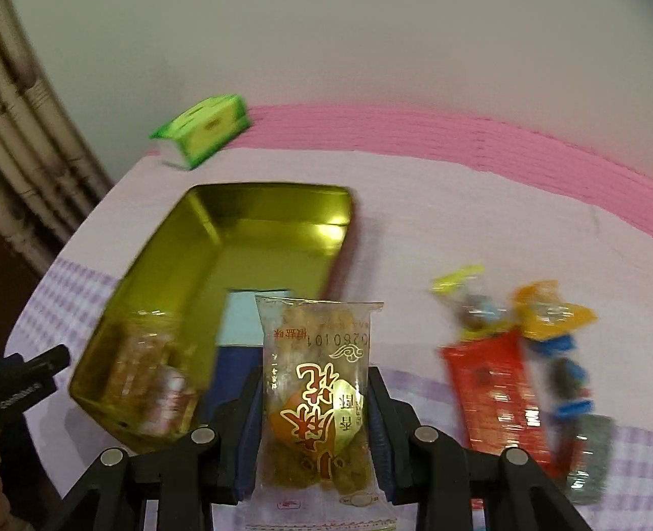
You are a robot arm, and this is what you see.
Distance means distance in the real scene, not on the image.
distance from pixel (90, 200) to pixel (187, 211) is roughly 88.0 cm
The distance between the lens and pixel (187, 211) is 30.2 cm.
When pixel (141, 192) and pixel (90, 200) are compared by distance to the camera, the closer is pixel (141, 192).
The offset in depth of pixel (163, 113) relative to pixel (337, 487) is 51.1 cm.
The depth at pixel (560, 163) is 31.8 cm.
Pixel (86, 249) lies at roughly 36.2 cm from the camera.
